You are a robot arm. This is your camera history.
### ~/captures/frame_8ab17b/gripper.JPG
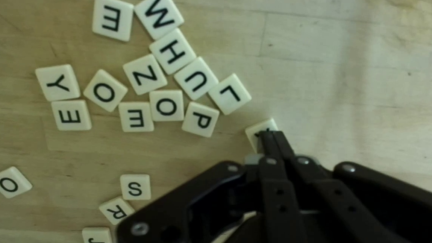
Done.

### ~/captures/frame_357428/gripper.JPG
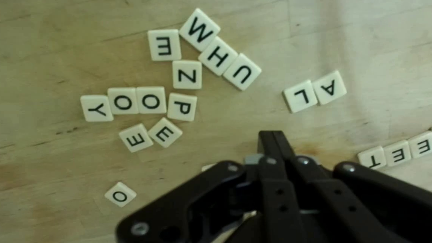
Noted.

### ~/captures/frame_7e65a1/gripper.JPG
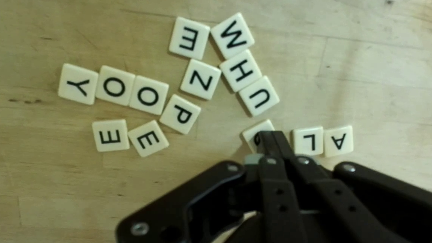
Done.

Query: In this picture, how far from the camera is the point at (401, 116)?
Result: I'd estimate 7 in.
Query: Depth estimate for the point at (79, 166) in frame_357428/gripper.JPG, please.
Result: I'd estimate 8 in.
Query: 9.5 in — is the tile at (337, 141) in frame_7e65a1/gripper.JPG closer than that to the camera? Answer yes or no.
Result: yes
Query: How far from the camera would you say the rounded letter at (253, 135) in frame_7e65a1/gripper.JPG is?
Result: Its depth is about 7 in.
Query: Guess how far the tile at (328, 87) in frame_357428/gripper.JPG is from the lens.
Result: Roughly 7 in.
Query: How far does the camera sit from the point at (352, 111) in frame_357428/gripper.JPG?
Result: Close to 8 in.
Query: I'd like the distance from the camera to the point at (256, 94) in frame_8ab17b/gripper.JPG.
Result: Somewhere near 6 in.
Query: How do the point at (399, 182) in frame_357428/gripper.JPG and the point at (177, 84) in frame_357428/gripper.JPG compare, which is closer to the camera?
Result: The point at (399, 182) in frame_357428/gripper.JPG, it seems.
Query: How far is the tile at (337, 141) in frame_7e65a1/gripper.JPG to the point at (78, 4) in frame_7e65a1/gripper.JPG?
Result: approx 7 in
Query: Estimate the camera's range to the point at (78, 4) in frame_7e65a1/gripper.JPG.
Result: Depth: 6 in.
